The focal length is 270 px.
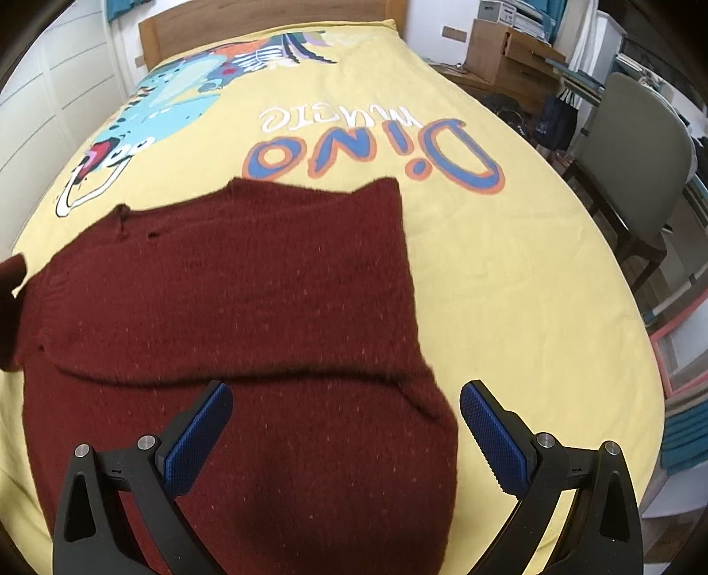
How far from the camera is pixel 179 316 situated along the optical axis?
7.47 inches

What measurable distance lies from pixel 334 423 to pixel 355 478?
0.039m

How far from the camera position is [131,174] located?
308mm

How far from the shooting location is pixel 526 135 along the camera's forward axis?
1062 millimetres

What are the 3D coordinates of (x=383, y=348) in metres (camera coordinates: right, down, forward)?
(0.022, 0.030, 0.178)

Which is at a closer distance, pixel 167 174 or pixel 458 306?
pixel 458 306

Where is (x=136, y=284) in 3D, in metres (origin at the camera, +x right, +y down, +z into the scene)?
(-0.203, -0.017, 0.203)

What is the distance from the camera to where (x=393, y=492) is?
14.0 cm

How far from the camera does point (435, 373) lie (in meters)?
0.182

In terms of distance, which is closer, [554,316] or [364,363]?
[364,363]

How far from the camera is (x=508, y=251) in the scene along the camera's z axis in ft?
0.774

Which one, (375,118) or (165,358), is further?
(375,118)

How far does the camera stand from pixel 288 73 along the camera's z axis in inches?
21.61

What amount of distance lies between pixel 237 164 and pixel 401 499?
0.376m

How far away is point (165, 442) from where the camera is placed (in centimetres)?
6.1

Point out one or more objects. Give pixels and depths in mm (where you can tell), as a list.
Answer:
- wooden headboard [265,26]
- dark red knitted sweater [248,309]: 193 mm
- yellow bedspread [508,274]: 222 mm
- grey chair [637,146]

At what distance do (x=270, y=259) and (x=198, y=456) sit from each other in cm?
16.5

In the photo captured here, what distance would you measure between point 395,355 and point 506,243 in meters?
0.172
